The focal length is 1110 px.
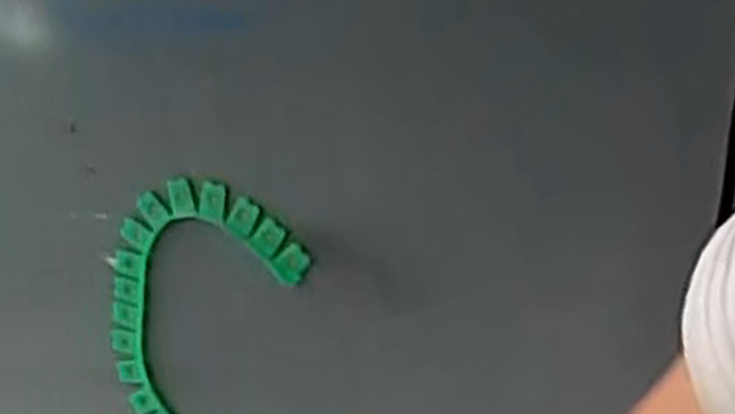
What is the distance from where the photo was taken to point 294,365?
1.262m

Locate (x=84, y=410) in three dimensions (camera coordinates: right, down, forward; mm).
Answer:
(-378, 272, 1451)

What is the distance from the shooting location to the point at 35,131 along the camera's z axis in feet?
4.181

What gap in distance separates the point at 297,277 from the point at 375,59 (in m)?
0.244

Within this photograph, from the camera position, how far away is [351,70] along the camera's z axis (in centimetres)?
121.4

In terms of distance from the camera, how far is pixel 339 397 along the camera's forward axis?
128.1cm

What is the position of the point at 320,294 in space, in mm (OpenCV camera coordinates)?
(-52, 96, 1230)

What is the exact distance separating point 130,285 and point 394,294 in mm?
306

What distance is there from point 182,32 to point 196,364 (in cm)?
38.0

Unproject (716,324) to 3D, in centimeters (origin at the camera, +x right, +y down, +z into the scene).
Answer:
(9.9, 3.5, 33.8)

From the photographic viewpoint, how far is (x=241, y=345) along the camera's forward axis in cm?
125.9

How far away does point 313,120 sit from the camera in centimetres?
124.9

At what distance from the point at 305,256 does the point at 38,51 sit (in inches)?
14.57

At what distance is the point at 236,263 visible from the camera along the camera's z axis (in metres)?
1.225

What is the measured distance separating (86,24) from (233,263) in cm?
30.1

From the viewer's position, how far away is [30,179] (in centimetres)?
132.1

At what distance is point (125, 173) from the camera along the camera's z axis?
134.5 cm

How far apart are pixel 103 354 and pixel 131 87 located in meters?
0.388
